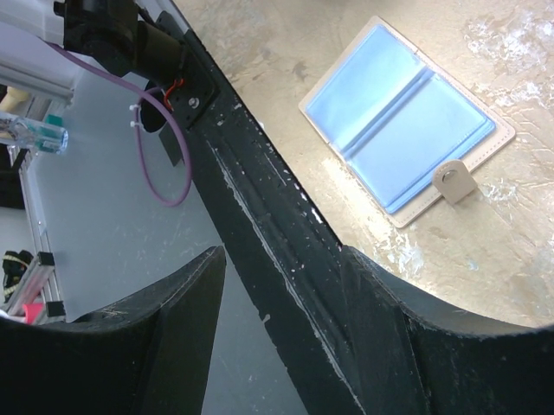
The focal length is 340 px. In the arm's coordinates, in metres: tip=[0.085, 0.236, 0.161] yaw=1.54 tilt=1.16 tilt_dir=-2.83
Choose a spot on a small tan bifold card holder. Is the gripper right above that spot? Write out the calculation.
Small tan bifold card holder: at (409, 130)
Where the gripper would land: (398, 261)
Gap right in the image ≈ 0.018 m
Gap up in the image ≈ 0.101 m
Image right, in the arm's axes = (cos(yaw), sin(yaw)) = (cos(1.54), sin(1.54)) = (0.031, 1.000)
Image up, in the arm's axes = (-sin(yaw), cos(yaw)) = (-1.000, 0.031)
Move = gap right × image right + gap up × image up = 0.018 × (0.031, 1.000) + 0.101 × (-1.000, 0.031) = (-0.100, 0.021) m
Target = tip + move = (0.085, 0.236) + (-0.100, 0.021) = (-0.015, 0.257) m
Distance to move = √((-0.100)² + 0.021²) = 0.102 m
Lined up (within 0.02 m)? 0.102 ≥ 0.02, so no
